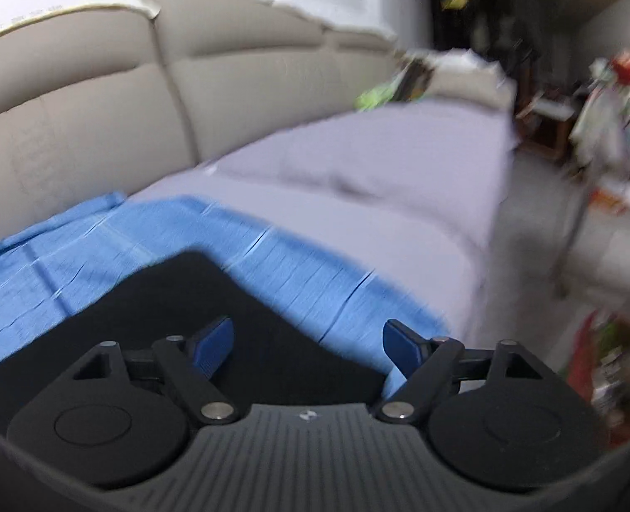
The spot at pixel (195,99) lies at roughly 558 mm from the camera.
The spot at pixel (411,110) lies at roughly 853 mm from the camera.
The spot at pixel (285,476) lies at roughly 41 mm from the camera.
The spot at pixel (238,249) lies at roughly 275 mm from the camera.
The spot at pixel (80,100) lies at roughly 362 mm from the camera.
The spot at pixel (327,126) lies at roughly 688 mm from the camera.
